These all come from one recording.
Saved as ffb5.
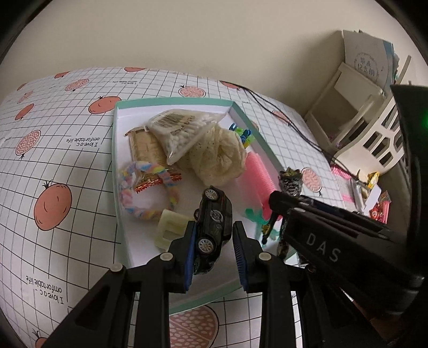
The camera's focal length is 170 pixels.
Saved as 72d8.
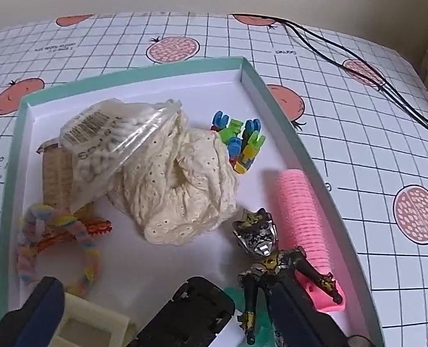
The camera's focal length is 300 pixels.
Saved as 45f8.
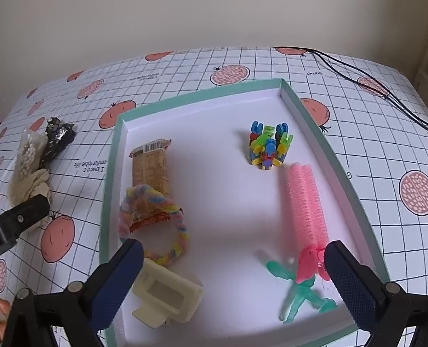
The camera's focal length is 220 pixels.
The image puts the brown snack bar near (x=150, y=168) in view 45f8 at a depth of 21 centimetres.
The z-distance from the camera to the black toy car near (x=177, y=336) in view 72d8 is 14 centimetres.
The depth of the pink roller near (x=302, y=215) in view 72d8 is 20 centimetres.
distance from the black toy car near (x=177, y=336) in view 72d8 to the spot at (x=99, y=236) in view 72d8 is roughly 9 centimetres
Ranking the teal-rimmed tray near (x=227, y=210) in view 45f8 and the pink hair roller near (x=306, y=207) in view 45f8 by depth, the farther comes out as the teal-rimmed tray.
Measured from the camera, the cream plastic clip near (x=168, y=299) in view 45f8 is 14 centimetres away.
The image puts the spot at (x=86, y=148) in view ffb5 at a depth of 19 centimetres.
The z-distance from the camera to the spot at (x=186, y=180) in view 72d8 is 20 centimetres.
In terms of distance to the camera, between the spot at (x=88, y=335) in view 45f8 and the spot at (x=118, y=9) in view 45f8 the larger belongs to the spot at (x=118, y=9) in view 45f8.
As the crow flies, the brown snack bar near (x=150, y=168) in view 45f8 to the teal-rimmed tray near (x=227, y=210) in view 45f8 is 9 centimetres.
